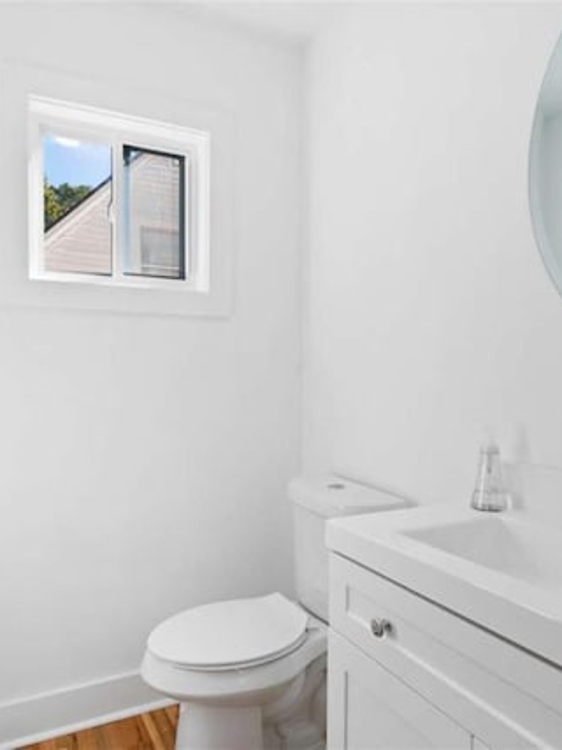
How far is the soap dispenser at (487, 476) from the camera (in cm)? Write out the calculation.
Endpoints: (490, 440), (490, 512)
True span ≈ 16.0 cm
Apparent span = 512 - 440 = 72 px
Focal length ≈ 540 px
Distance = focal length · true span / apparent span = 540 · 16.0 / 72 = 120.0 cm
